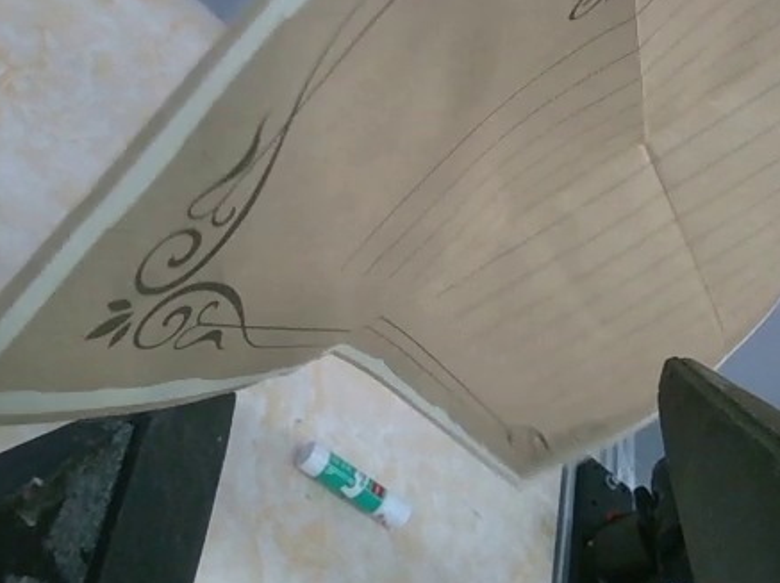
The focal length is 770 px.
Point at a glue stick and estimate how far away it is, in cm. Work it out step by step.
Location: (318, 464)
Edge pixels: (298, 449), (405, 519)
Size in pixels = √((405 − 298)² + (519 − 449)²) = 128 px
Actual size ≈ 8.6 cm
Distance from the camera = focal length × actual size / size in pixels = 770 × 8.6 / 128 = 51.7 cm
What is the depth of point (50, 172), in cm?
48.1
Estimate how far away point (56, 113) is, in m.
0.509
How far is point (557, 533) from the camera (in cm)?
64.1
